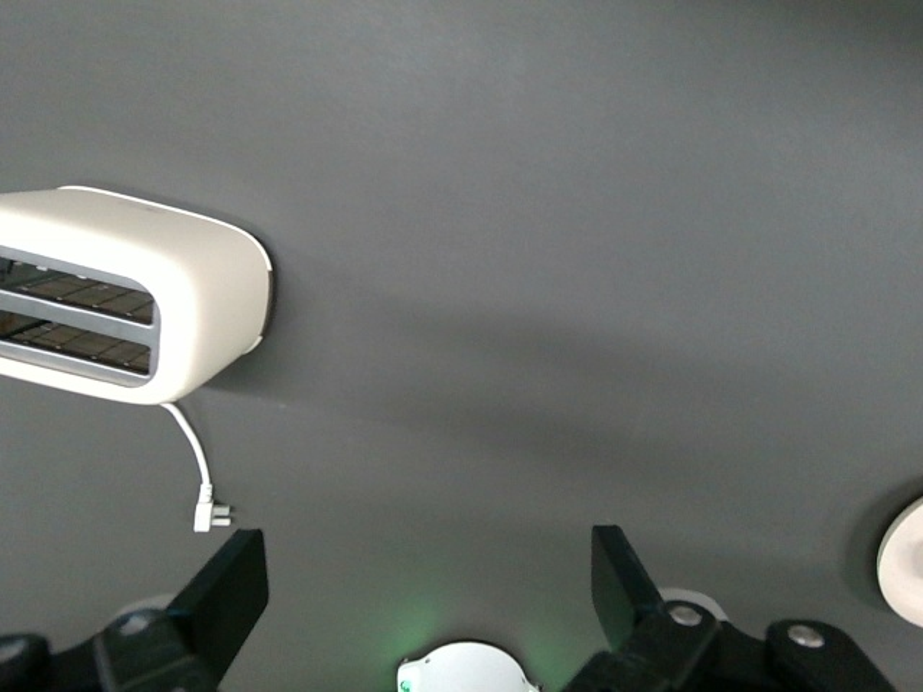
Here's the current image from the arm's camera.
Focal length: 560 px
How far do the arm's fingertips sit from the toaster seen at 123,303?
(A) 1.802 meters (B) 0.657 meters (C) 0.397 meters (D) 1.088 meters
(C)
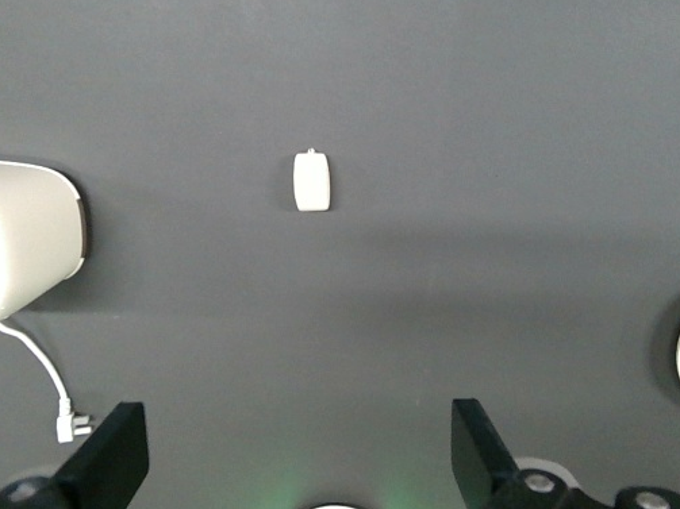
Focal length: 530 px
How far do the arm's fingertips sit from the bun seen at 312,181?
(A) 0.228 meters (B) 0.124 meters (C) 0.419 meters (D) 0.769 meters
(C)
